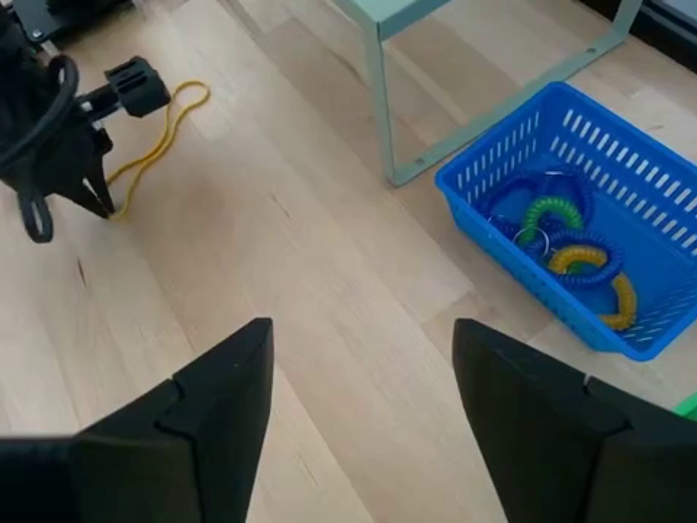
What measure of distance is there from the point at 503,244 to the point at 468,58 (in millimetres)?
210

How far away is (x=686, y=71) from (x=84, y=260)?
0.498m

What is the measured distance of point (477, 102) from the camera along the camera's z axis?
38.8cm

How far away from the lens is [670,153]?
28.4 cm

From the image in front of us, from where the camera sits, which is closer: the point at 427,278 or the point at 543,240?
the point at 543,240

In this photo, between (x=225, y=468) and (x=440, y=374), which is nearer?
(x=225, y=468)

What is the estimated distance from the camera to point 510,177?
13.52 inches

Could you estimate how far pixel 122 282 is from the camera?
36.5 centimetres

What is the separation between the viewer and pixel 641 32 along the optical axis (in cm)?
38.7

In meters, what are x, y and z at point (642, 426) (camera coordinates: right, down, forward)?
(0.038, 0.022, 0.063)

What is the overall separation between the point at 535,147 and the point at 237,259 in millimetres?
234

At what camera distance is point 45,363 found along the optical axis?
13.62 inches

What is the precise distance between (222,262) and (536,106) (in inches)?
9.73

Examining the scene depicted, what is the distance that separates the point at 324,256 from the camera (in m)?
0.351

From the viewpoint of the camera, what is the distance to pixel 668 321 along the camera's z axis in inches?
10.01

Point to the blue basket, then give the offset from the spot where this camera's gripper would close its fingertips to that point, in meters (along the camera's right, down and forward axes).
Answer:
(675, 218), offset (0.199, -0.045, 0.193)

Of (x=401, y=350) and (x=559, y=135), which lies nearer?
(x=401, y=350)

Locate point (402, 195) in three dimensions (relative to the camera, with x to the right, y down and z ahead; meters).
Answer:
(0.041, -0.050, 0.363)
